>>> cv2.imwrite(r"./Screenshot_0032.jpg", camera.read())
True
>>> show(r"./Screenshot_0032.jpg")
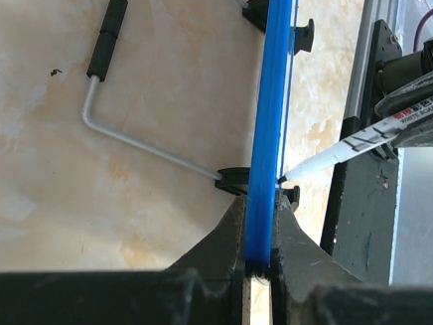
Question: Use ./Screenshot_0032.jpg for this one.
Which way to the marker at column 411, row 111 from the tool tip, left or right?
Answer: Right.

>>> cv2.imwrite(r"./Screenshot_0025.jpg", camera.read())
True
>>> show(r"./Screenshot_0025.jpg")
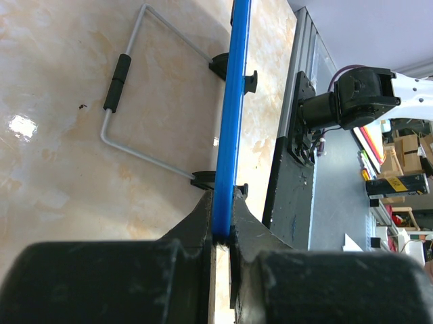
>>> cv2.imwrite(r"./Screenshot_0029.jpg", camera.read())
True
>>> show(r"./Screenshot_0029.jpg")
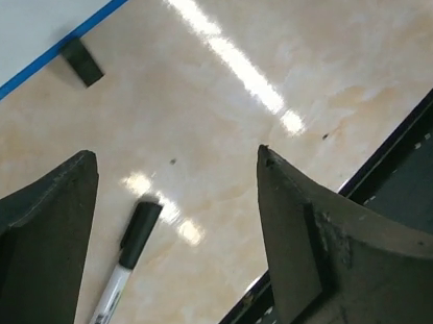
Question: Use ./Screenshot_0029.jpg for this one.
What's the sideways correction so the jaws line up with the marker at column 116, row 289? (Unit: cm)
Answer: 3.6 cm left.

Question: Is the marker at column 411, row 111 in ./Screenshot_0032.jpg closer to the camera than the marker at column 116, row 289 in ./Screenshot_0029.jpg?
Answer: Yes.

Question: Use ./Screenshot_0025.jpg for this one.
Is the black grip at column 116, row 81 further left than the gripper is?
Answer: Yes.

